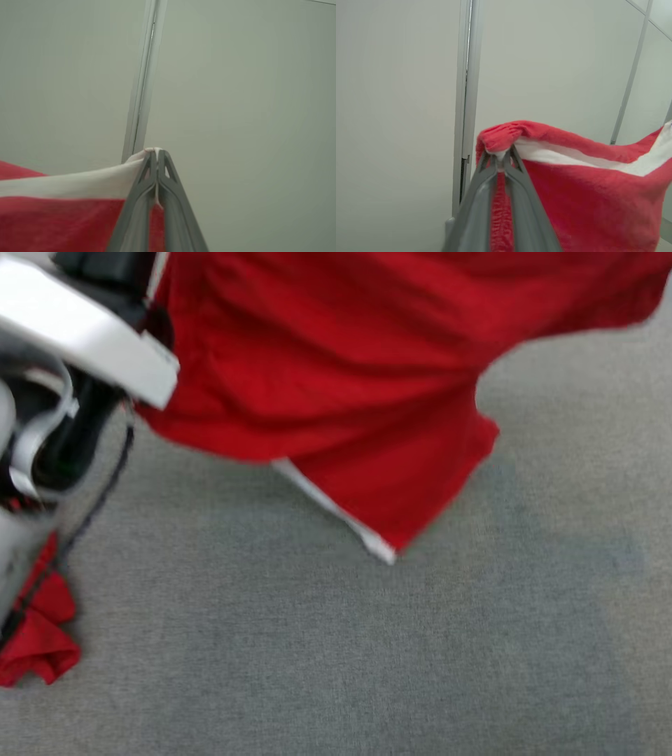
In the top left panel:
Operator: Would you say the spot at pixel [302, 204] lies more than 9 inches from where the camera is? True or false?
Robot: True
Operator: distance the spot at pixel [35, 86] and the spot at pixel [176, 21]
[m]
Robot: 0.540 meters or so.
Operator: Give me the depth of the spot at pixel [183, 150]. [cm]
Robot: About 57.5 centimeters from the camera.
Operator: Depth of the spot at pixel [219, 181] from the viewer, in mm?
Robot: About 566 millimeters.
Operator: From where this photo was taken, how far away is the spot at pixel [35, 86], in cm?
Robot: Close to 59.3 centimeters.
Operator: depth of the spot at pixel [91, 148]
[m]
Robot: Roughly 0.582 meters.
